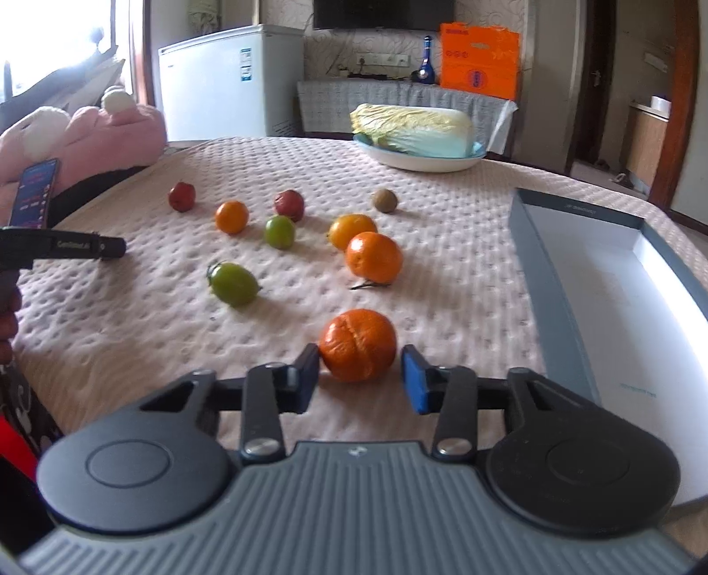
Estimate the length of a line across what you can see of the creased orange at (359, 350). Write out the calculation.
Physical size ≈ 3.2 cm
Opposite edges: (351, 310), (365, 381)
Apparent size = √((365 - 351)² + (381 - 310)²) = 72 px
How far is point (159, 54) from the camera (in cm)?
147.7
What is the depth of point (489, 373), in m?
0.167
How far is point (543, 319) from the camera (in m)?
0.180
